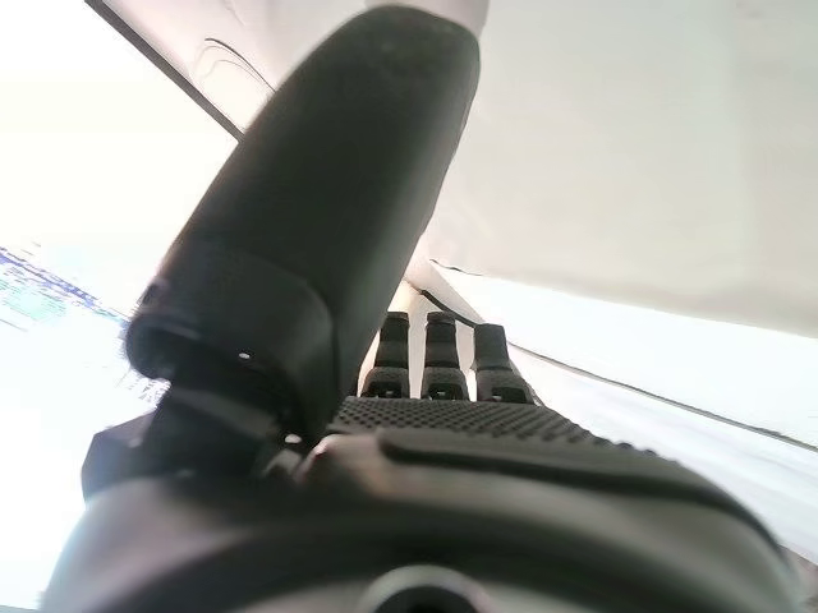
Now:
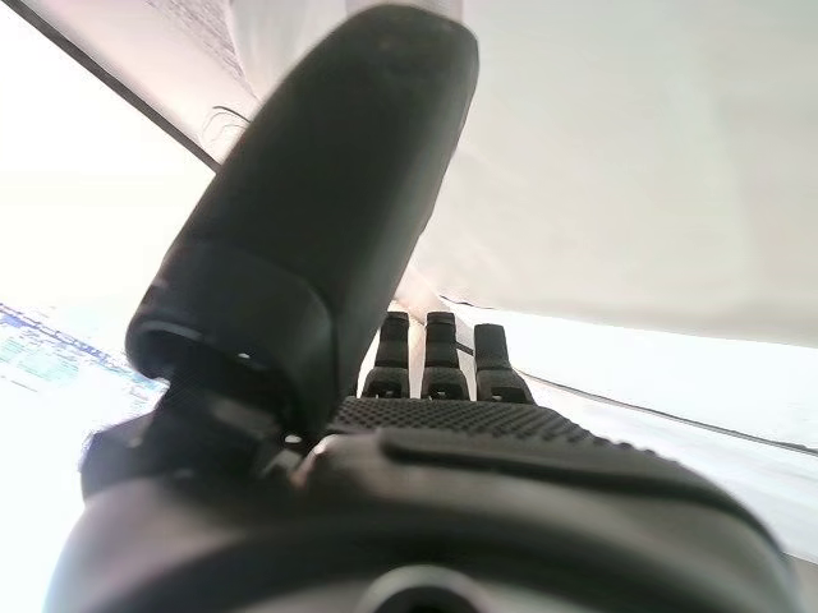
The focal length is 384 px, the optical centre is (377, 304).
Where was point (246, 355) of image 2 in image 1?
on the gripper
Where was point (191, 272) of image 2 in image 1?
on the gripper
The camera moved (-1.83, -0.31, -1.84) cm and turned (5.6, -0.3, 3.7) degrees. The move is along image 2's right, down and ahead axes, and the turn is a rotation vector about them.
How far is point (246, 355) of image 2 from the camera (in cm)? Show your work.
Same point in image 1: it moves with the camera, so can't triangulate
Estimated depth ≈ 4.8 cm
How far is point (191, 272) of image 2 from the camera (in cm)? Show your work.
Same point in image 1: it moves with the camera, so can't triangulate
Estimated depth ≈ 4.9 cm
